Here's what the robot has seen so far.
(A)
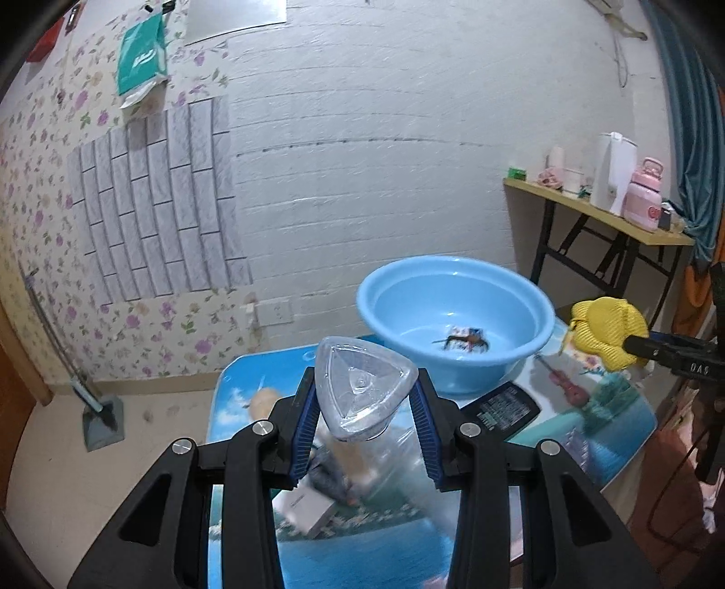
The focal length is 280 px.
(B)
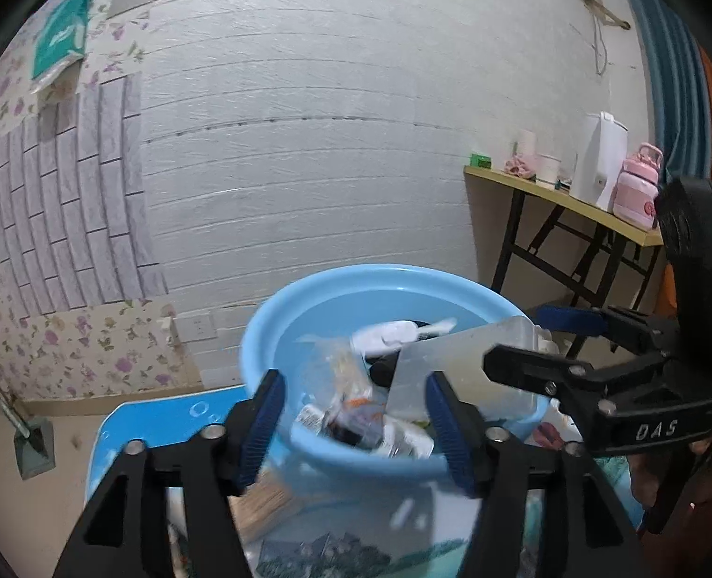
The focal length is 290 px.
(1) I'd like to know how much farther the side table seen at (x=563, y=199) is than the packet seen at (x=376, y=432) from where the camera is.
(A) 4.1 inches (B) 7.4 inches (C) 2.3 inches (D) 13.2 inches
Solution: (D) 13.2 inches
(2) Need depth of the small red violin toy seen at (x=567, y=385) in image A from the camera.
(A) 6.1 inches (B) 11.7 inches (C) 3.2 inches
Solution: (B) 11.7 inches
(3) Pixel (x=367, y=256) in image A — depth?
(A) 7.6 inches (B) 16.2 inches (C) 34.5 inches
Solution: (C) 34.5 inches
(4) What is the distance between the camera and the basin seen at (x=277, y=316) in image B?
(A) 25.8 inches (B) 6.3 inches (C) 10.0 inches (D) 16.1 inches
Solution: (C) 10.0 inches
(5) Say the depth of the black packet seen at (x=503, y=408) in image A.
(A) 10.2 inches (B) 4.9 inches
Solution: (A) 10.2 inches
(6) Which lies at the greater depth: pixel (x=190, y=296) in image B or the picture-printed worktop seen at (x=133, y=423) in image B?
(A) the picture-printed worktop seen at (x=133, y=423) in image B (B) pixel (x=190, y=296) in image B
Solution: (B) pixel (x=190, y=296) in image B
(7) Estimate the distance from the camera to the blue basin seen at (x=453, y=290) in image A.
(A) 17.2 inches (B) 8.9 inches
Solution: (A) 17.2 inches
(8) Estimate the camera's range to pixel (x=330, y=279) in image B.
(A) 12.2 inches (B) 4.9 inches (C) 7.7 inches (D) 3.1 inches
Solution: (A) 12.2 inches
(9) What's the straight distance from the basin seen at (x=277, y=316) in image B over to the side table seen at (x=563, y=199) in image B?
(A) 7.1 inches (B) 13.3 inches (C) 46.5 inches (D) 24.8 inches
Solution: (D) 24.8 inches
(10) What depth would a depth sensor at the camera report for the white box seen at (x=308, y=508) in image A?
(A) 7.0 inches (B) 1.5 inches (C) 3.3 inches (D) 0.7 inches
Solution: (A) 7.0 inches
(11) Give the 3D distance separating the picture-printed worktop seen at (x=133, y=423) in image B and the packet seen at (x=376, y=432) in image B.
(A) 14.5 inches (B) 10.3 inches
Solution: (B) 10.3 inches
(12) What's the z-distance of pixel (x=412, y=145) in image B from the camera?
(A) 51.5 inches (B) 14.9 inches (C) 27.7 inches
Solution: (C) 27.7 inches
